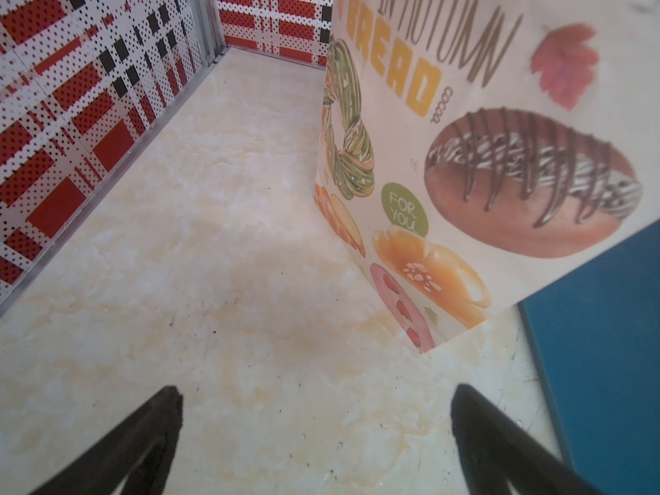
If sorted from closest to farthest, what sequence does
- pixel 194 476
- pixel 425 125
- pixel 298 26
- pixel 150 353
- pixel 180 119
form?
pixel 425 125 → pixel 194 476 → pixel 150 353 → pixel 180 119 → pixel 298 26

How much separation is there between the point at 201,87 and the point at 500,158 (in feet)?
1.60

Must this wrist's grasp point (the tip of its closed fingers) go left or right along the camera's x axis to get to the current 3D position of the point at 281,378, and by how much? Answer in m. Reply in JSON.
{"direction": "left", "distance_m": 0.040}

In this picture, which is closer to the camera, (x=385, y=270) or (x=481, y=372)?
(x=385, y=270)

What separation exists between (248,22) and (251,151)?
296mm

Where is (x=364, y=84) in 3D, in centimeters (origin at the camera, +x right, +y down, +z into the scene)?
(2.1, -9.2, 16.8)

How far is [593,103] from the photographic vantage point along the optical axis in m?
0.09

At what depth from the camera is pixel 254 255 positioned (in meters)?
0.32

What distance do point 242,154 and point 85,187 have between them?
22.3 centimetres

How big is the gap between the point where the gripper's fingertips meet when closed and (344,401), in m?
0.18

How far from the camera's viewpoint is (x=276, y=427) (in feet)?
0.79

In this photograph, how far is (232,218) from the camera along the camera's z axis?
33.6 centimetres

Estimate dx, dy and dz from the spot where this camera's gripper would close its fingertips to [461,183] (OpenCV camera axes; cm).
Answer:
(6.9, -7.9, 4.5)

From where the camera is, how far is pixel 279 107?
44.8cm

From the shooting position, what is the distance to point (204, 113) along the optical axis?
42.0 centimetres

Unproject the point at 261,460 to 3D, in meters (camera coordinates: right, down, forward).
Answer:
(-0.057, 0.163, 0.229)

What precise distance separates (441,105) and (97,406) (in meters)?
0.33

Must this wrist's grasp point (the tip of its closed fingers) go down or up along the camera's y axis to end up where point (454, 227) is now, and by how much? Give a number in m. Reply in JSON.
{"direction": "up", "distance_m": 0.060}

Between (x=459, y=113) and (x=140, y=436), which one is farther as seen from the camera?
(x=459, y=113)

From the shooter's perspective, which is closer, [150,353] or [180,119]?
[150,353]

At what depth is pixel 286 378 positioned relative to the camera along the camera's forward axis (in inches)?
10.25

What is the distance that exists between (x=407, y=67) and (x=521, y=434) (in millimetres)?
140

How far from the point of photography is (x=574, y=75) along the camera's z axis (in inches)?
3.50

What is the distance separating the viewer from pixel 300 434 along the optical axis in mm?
241

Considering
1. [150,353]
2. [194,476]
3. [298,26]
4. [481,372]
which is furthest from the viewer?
[298,26]

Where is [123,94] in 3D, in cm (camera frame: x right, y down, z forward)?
(-30.5, -21.0, 39.3)

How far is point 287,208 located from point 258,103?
0.676 ft
